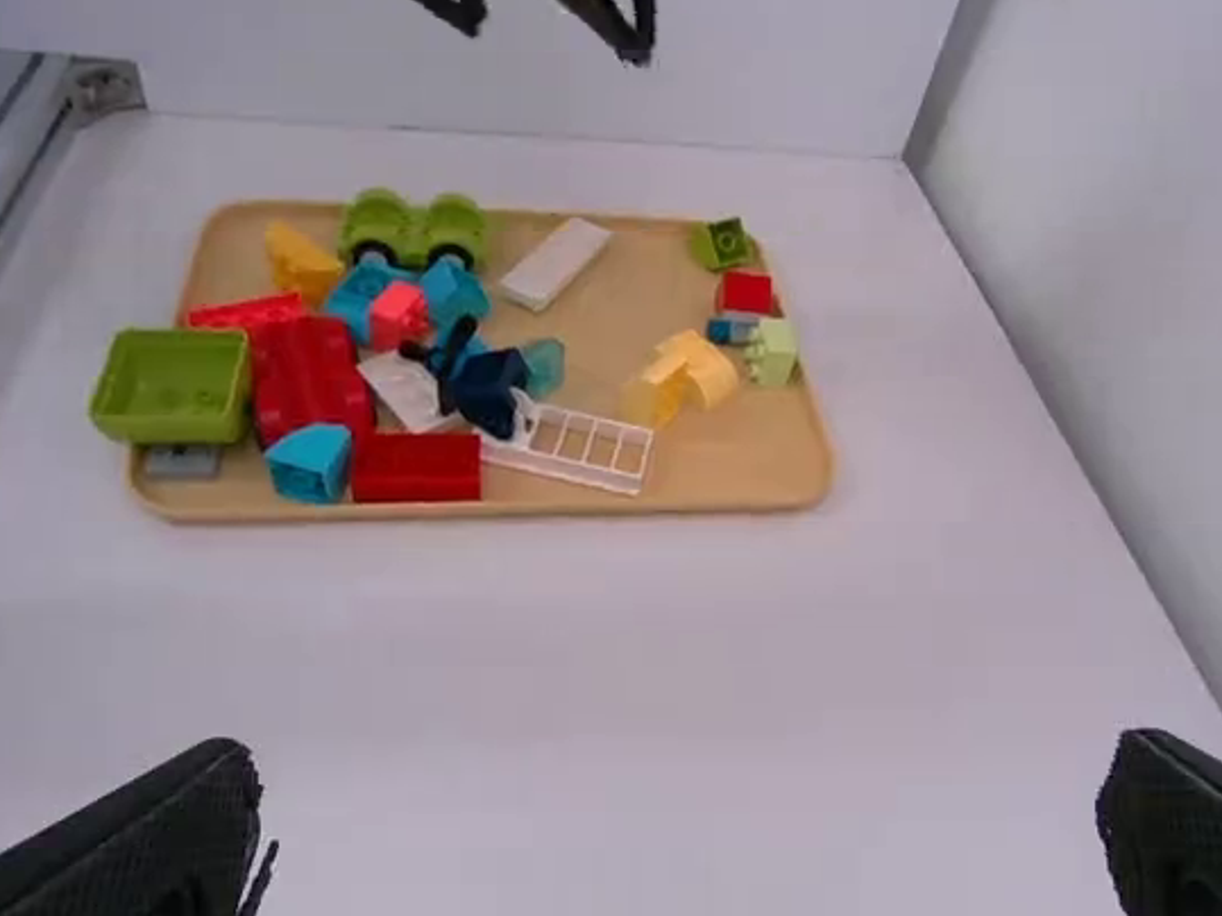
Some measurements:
Q1. To pick up the small red block at (393, 465), how wide is it across in millimetres?
A1. Roughly 34 mm

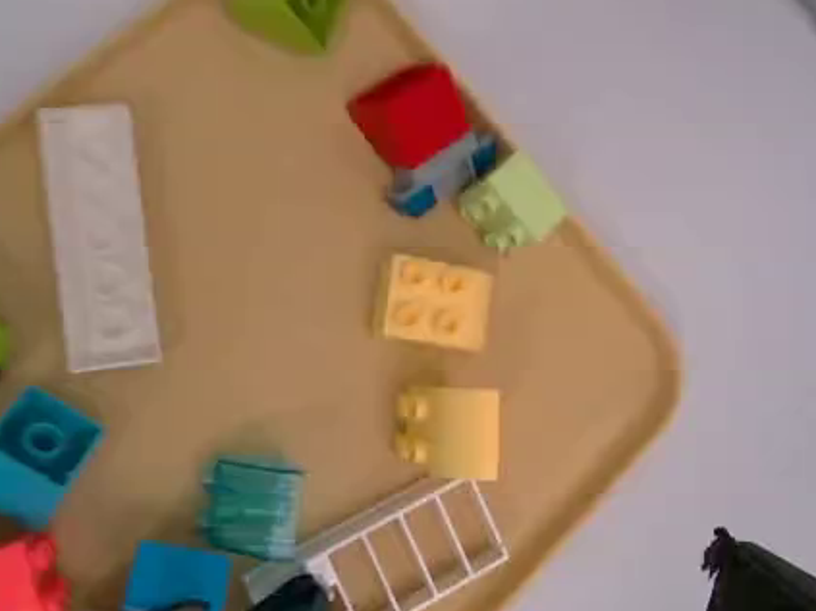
Q2. To pick up the pale yellow studded block at (431, 303), how wide is it across in millimetres?
A2. Roughly 32 mm

